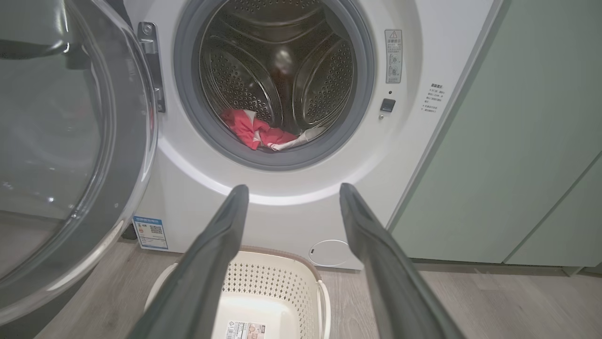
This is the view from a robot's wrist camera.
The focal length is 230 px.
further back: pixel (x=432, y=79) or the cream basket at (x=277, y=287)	cream basket at (x=277, y=287)
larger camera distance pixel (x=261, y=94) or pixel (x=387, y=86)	pixel (x=261, y=94)
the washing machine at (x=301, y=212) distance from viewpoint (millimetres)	542
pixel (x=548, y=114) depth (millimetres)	441
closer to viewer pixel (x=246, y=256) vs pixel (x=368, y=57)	pixel (x=368, y=57)
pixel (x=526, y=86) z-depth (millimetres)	409
